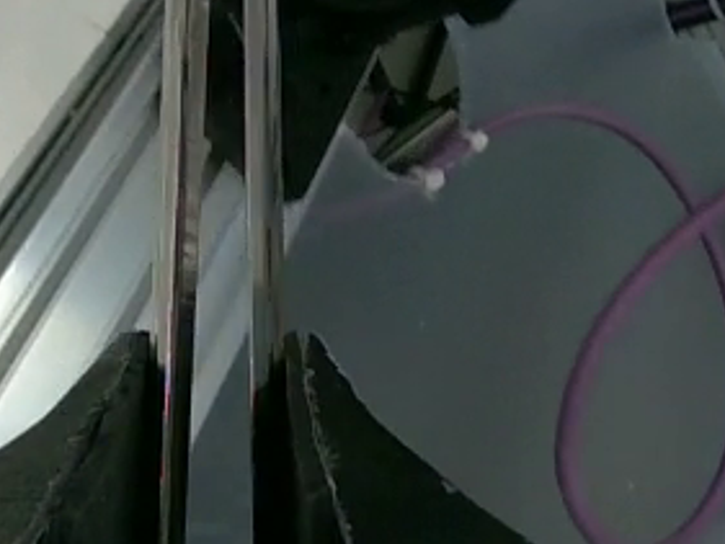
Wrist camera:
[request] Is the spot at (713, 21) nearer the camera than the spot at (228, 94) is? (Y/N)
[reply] N.
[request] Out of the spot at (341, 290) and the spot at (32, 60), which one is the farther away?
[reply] The spot at (341, 290) is the farther one.
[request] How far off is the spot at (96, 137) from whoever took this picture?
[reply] Roughly 31.4 centimetres from the viewpoint.
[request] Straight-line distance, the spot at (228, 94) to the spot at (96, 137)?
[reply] approx 6.2 centimetres
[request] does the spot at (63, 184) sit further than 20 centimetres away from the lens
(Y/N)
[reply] Y.
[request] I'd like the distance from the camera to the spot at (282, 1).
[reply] Roughly 37.2 centimetres from the viewpoint.
